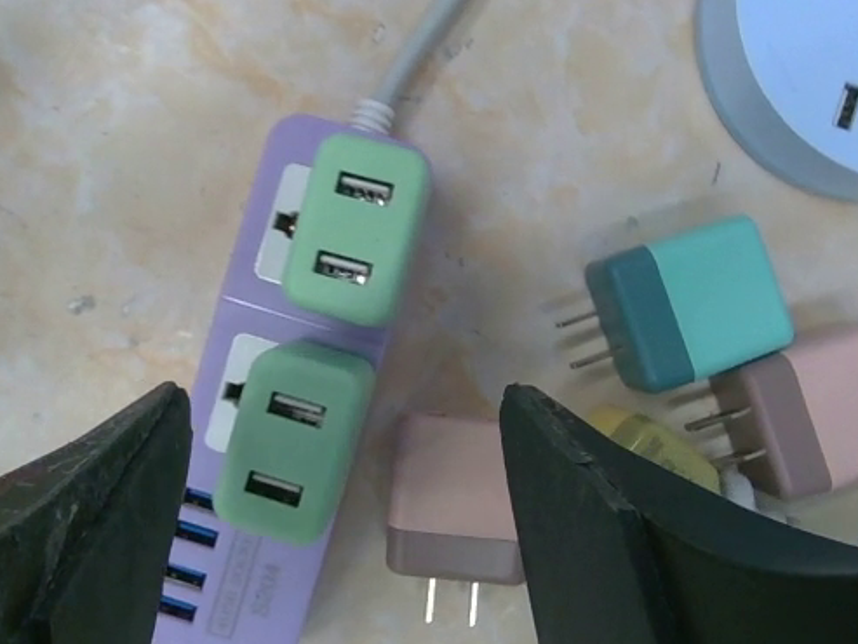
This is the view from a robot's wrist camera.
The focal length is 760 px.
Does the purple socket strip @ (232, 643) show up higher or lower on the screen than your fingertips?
The purple socket strip @ (232, 643) is lower in the picture.
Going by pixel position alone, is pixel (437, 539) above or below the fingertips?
Pixel (437, 539) appears below the fingertips in the shot.
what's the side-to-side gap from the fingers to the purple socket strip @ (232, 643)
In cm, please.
About 3.4 cm left.
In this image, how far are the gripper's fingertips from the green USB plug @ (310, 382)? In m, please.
0.016 m in a straight line.
